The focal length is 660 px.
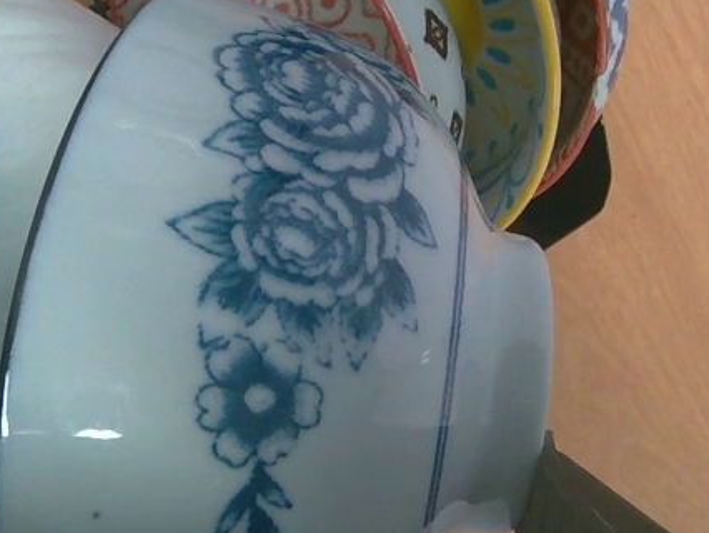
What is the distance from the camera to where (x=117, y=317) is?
2.37 inches

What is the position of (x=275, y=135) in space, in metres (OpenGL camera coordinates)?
(-0.009, 0.014, -0.069)

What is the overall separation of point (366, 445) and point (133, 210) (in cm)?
3.4

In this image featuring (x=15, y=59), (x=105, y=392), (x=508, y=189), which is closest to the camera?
(x=105, y=392)

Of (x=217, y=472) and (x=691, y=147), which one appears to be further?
(x=691, y=147)

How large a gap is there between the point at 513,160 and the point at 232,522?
13.2 centimetres

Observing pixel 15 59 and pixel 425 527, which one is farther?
pixel 15 59

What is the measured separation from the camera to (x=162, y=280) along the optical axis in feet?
0.203

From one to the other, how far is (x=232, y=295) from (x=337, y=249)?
0.48 inches

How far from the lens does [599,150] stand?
245 mm

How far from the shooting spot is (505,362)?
0.286 feet

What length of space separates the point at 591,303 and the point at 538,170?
0.220m

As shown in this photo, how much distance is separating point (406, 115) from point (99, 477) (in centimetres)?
5.4

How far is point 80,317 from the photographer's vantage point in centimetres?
5.9

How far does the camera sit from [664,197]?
0.382 m

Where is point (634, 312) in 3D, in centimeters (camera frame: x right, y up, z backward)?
(15.7, -2.6, -38.4)

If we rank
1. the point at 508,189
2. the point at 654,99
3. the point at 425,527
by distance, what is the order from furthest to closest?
the point at 654,99
the point at 508,189
the point at 425,527

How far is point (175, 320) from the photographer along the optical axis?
62 mm

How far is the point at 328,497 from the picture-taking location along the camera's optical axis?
0.069m

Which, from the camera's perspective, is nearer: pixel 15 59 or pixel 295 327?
pixel 295 327

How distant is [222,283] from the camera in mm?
63

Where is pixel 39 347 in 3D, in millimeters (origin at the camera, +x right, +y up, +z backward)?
(-29, -7, -58)

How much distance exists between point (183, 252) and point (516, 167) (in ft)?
0.412
